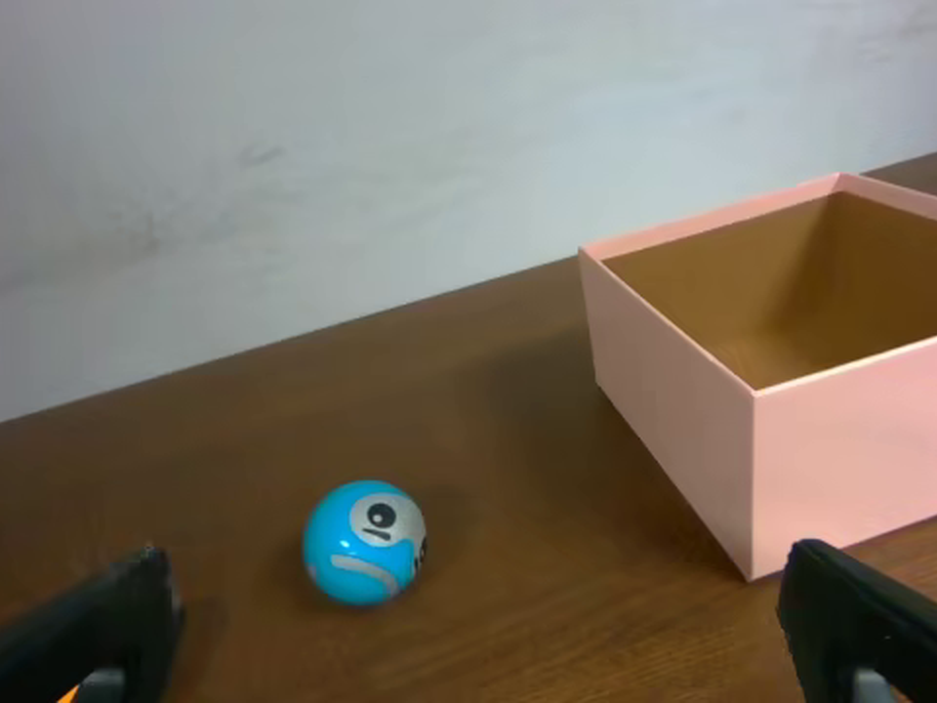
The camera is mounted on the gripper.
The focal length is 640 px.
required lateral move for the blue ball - Left
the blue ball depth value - 286 millimeters
